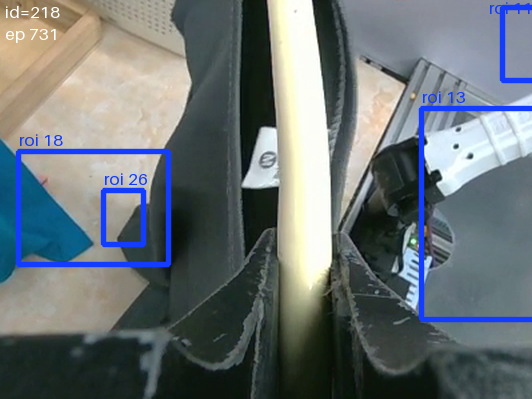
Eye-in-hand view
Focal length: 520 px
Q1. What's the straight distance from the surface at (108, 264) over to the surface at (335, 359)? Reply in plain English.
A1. Straight line: 55.9 cm.

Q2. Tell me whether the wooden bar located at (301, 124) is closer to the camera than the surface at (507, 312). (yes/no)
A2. yes

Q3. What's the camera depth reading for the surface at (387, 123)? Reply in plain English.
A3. 79.6 cm from the camera.

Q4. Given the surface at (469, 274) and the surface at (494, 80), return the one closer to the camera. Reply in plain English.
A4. The surface at (469, 274) is the nearer one.

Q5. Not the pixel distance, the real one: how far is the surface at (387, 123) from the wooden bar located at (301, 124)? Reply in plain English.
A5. About 70.1 cm apart.

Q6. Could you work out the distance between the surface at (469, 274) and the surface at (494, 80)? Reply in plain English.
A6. About 35.0 cm, straight-line.

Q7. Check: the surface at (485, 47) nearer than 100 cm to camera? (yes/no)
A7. yes

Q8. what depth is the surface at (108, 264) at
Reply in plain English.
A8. Depth: 62.3 cm.

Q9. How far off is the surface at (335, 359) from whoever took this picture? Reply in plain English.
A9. 10.1 cm.

